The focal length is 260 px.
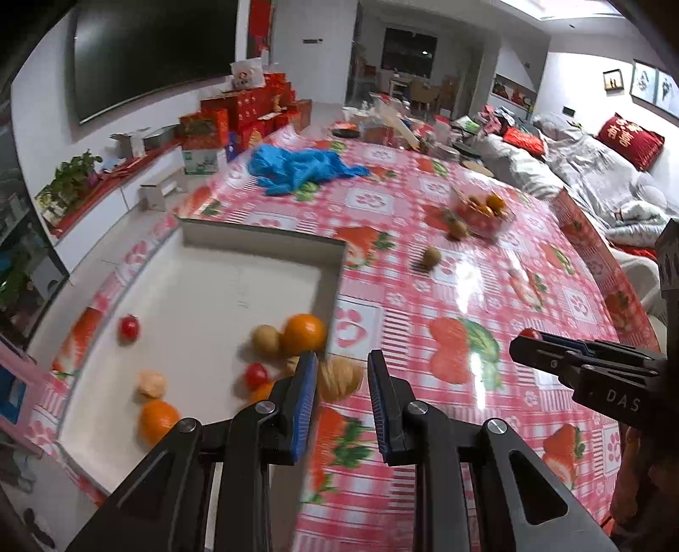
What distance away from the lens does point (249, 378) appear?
0.175 m

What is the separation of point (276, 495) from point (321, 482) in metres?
0.034

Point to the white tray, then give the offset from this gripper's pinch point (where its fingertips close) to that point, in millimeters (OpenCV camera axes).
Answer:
(212, 293), offset (-131, -32, 113)

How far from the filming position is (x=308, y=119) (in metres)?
2.508

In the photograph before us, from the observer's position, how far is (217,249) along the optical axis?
0.287 metres

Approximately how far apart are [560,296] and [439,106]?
5335 mm

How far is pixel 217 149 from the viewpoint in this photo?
4.857 feet

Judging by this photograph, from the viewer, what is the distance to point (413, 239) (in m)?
0.345

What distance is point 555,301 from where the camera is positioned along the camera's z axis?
297 millimetres

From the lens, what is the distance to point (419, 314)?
260mm

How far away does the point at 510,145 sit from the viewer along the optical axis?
1.647 meters

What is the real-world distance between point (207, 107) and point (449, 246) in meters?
2.059

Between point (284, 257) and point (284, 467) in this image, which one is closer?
point (284, 467)

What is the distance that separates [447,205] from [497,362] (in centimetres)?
30.9

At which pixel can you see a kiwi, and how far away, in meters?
(266, 341), 0.194 meters

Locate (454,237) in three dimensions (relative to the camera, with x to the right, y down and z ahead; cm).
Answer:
(16.9, -7.9, 36.3)

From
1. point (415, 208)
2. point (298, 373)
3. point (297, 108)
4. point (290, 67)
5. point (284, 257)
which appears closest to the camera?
point (298, 373)

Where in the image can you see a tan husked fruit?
(340, 377)

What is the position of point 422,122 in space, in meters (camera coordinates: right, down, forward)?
(0.442, -0.924, 1.185)

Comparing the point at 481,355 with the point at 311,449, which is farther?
the point at 481,355
